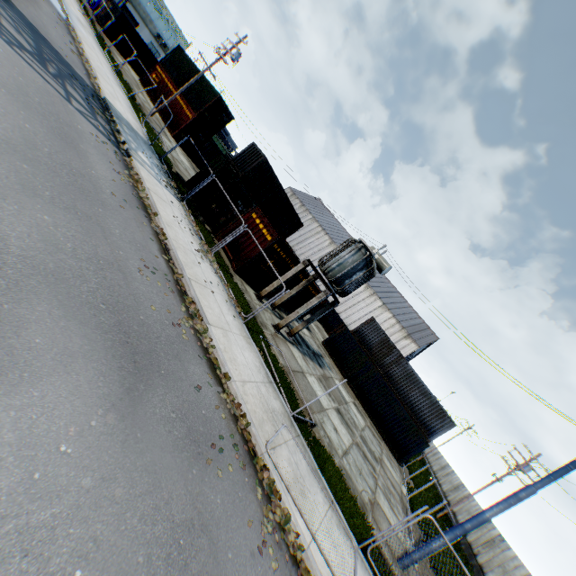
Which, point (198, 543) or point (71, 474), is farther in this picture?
point (198, 543)

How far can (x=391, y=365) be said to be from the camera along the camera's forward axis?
95.0 feet

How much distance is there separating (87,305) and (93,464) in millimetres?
2634

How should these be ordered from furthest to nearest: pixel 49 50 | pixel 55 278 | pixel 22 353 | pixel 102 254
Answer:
pixel 49 50 → pixel 102 254 → pixel 55 278 → pixel 22 353

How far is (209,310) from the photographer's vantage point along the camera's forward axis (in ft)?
29.6

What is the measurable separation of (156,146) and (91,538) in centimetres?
1964

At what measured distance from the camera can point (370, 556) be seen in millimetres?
7699

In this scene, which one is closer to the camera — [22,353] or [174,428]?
[22,353]

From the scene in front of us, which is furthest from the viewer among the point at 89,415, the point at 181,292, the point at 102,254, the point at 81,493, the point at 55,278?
the point at 181,292

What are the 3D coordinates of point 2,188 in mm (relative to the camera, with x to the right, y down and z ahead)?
(-4918, -1712, 4957)

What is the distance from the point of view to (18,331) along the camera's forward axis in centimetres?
369

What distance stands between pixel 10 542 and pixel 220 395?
450cm

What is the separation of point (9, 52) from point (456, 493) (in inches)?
2058

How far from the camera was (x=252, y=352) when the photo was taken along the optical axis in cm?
1011

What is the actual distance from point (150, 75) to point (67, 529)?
41.4 meters

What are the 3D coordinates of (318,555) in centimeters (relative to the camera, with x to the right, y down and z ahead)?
(63, 557, 600)

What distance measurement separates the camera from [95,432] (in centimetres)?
376

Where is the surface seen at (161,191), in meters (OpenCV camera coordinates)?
(-5.59, -4.28, 12.73)

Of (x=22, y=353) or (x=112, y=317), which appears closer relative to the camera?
(x=22, y=353)

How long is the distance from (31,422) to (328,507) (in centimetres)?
749

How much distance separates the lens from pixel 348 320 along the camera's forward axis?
55312 mm

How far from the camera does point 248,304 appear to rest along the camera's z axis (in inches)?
535

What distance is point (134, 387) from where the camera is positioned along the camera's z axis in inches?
188
